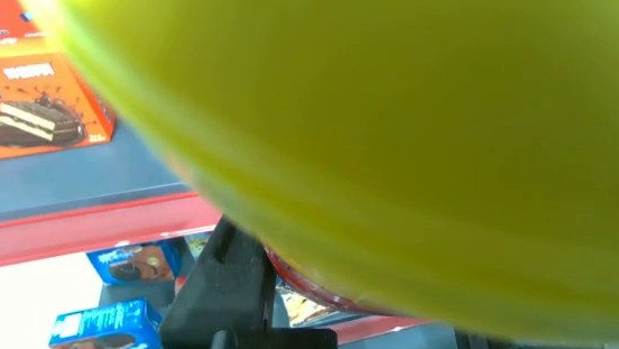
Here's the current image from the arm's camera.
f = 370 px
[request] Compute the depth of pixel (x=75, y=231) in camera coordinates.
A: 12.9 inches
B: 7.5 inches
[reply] A
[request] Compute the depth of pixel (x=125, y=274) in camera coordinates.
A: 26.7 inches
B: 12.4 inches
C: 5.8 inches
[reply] A
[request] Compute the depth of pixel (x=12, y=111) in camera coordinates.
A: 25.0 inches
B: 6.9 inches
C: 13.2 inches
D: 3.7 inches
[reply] C
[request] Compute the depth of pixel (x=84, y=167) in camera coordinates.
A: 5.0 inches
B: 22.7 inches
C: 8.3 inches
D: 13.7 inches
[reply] D
